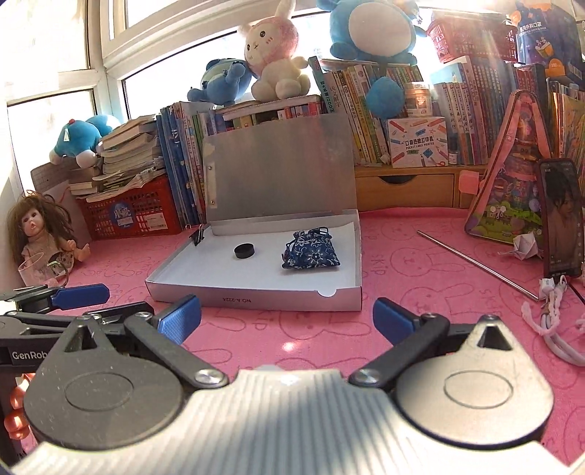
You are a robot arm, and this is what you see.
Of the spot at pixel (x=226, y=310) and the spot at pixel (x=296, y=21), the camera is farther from the spot at pixel (x=296, y=21).
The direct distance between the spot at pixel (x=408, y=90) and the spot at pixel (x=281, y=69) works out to 26.9 centimeters.
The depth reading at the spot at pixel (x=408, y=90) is 43.2 centimeters.
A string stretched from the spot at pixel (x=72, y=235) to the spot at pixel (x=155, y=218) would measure 25.5 centimeters.
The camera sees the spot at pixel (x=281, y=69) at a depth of 51.2 centimeters.
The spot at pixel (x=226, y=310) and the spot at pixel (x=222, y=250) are 17.0 centimeters apart.
